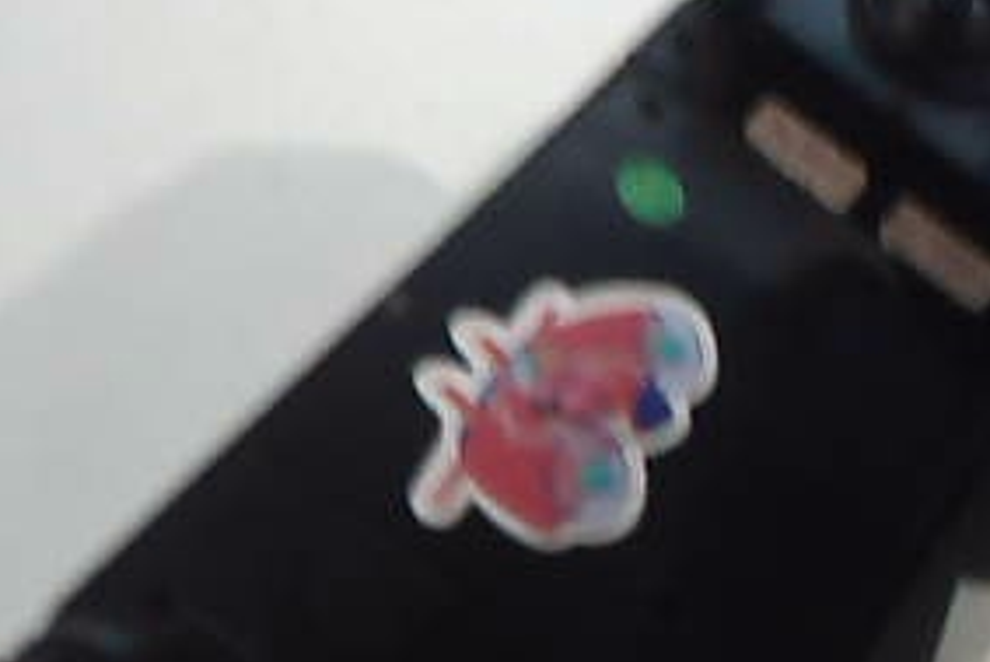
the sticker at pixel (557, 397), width Roughly 3.2 cm.
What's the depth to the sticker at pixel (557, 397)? Roughly 20.0 cm.
